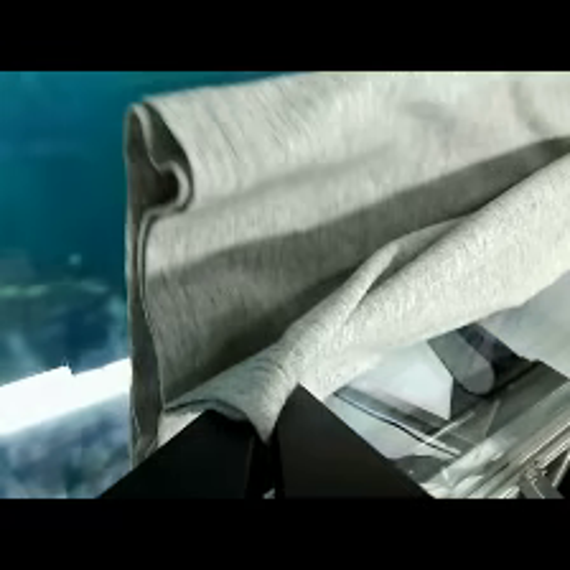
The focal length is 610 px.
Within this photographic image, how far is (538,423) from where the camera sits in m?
0.617

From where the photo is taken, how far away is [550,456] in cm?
65.7

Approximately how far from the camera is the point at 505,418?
1.778ft

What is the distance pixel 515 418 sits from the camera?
549 millimetres

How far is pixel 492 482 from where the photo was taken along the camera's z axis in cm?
61.1
